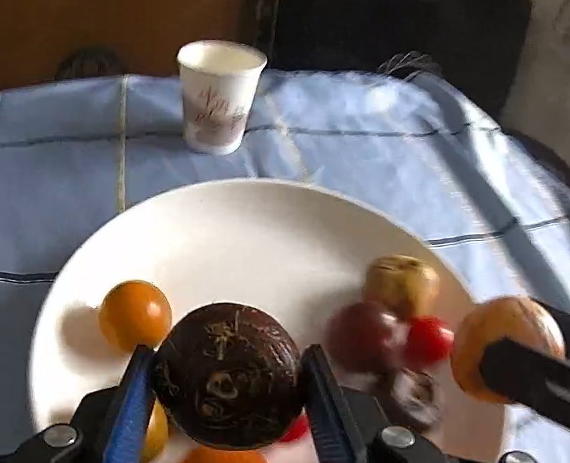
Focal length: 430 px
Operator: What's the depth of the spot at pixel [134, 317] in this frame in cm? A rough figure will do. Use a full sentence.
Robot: The camera is separated from the spot at pixel [134, 317] by 19 centimeters.
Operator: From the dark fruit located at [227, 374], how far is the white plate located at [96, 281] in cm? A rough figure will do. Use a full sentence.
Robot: The white plate located at [96, 281] lies at a distance from the dark fruit located at [227, 374] of about 14 centimeters.
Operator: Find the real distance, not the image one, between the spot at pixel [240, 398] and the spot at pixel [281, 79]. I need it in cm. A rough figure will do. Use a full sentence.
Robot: distance from the spot at pixel [240, 398] to the spot at pixel [281, 79] is roughly 45 centimeters
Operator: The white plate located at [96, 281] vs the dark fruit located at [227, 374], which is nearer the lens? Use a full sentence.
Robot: Of the white plate located at [96, 281] and the dark fruit located at [227, 374], the lower depth value goes to the dark fruit.
